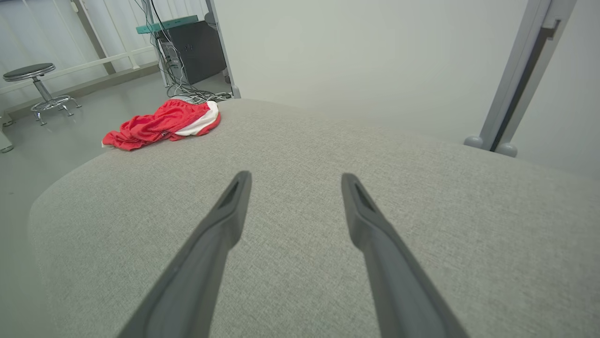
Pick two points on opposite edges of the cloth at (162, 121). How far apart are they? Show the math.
Real size ≈ 23.5 cm
Opposite edges: (107, 134), (218, 110)
Apparent size = √((218 - 107)² + (134 - 110)²) = 114 px
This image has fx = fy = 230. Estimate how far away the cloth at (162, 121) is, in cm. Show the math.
Depth = focal length × real size / apparent size = 230 × 23.5 / 114 = 47.4 cm
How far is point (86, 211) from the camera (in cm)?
30.9
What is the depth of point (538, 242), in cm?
19.1
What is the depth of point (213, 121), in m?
0.45
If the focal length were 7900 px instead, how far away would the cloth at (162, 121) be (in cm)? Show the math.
Depth = focal length × real size / apparent size = 7900 × 23.5 / 114 = 1628.5 cm
